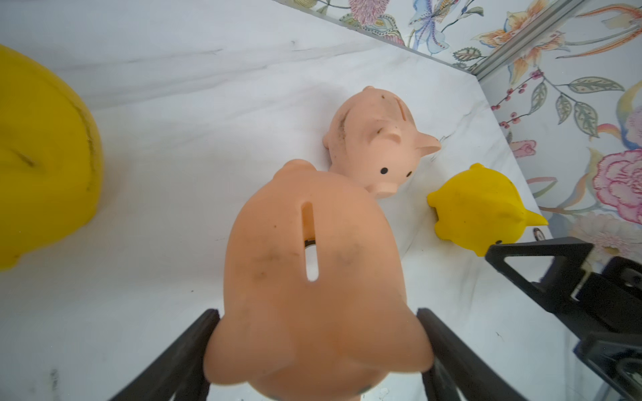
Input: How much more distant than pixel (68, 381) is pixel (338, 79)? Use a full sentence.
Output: Pixel (338, 79) sits deeper in the scene than pixel (68, 381), by 224 mm.
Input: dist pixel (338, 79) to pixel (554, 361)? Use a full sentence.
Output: The distance from pixel (338, 79) to pixel (554, 361) is 577 mm.
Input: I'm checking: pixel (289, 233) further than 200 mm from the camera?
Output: No.
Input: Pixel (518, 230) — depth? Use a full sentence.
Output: The range from the camera to pixel (518, 230) is 281 mm.
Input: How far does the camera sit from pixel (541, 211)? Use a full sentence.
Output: The camera depth at pixel (541, 211) is 602 mm.
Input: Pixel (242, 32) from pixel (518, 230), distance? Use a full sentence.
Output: Pixel (242, 32) and pixel (518, 230) are 433 mm apart.
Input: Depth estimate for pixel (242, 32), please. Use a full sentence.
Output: From the viewpoint of this photo, pixel (242, 32) is 305 mm away.
